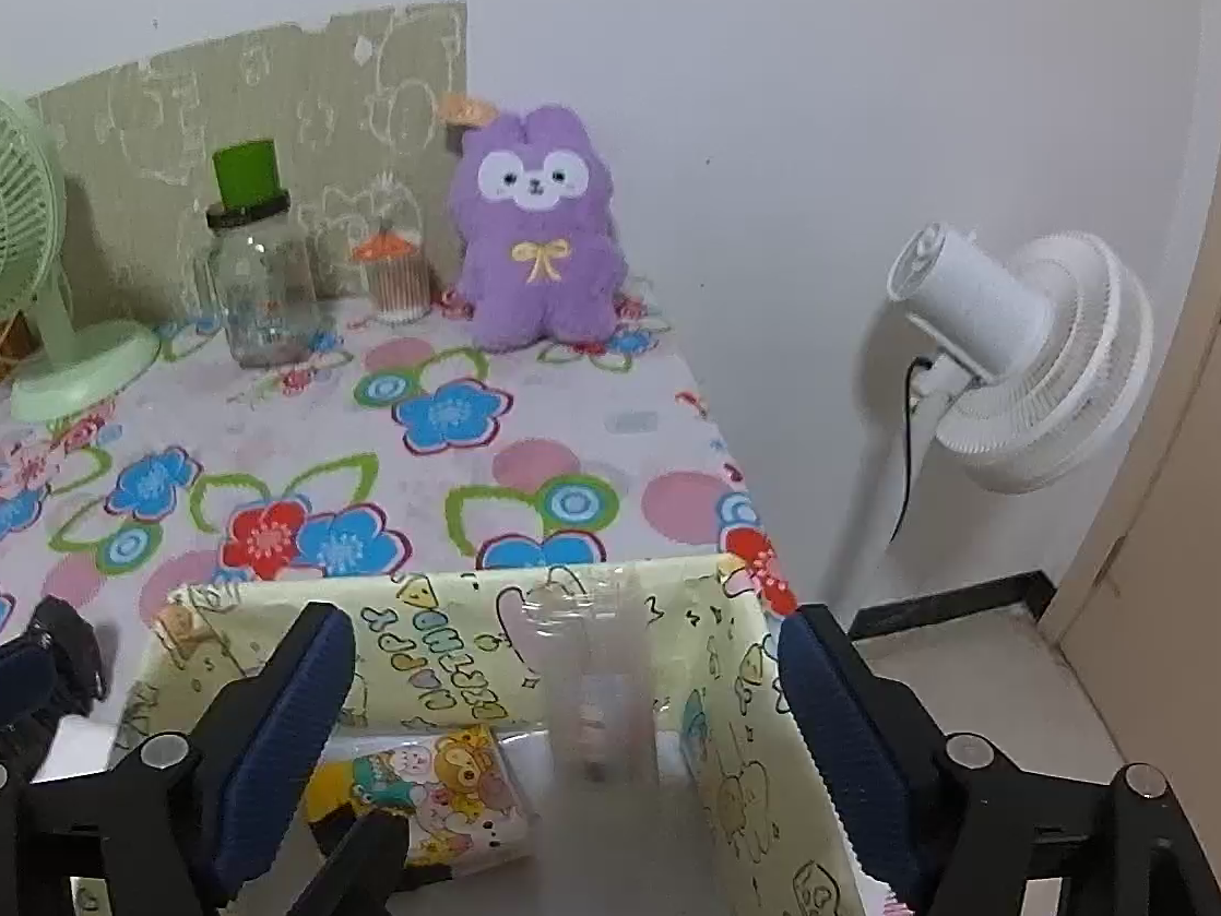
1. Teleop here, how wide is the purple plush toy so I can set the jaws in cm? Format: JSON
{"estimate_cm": 12.8}
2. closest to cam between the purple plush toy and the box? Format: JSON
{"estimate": "box"}
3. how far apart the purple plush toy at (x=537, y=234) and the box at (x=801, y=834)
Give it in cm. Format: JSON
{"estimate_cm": 45.9}
